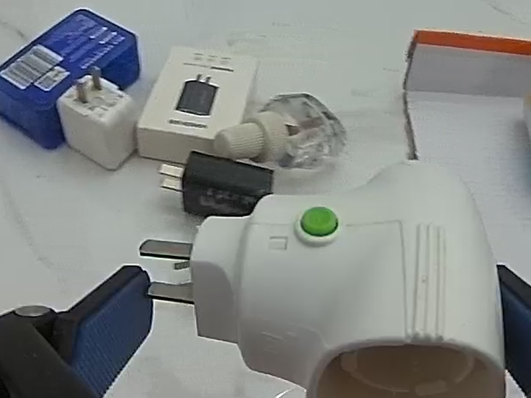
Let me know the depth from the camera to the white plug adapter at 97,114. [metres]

0.325 metres.

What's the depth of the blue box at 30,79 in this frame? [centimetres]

34.9 centimetres.

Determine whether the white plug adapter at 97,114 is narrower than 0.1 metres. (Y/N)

Y.

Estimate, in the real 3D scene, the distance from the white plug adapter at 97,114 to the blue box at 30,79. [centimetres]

6.1 centimetres.

